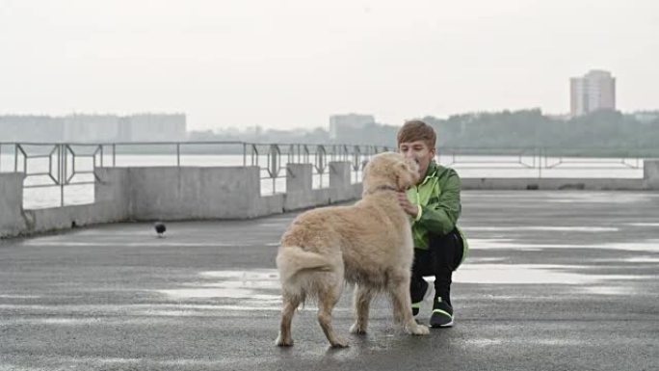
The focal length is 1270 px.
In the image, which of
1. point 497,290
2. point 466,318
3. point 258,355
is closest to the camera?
point 258,355

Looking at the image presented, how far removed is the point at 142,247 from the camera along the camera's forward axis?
53.5ft

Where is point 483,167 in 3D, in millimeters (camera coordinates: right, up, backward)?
(6045, 720, -49875)

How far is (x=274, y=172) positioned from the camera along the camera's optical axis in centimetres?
2830

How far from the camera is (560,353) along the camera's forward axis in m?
7.68

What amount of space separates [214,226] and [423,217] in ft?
39.4

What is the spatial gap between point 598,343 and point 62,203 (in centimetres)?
1411

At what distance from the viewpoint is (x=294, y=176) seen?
2691 centimetres

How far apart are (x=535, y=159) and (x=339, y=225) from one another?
148ft

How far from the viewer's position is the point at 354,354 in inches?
303

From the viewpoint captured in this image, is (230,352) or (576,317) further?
(576,317)

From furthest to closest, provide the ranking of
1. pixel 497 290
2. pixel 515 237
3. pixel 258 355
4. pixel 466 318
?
pixel 515 237
pixel 497 290
pixel 466 318
pixel 258 355

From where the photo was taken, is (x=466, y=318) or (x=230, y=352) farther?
(x=466, y=318)

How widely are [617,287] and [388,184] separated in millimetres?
3588

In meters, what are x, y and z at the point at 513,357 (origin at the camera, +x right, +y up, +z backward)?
(1.09, -1.02, -7.52)

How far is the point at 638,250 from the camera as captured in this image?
51.2 ft

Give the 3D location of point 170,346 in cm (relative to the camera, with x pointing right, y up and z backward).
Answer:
(-101, -102, -803)

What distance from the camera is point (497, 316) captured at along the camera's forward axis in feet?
30.7

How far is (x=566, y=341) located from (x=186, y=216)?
1487cm

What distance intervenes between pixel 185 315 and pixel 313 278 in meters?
2.04

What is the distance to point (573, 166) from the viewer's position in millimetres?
50438

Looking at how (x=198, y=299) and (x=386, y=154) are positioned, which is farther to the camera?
(x=198, y=299)

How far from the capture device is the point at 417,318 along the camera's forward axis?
938cm
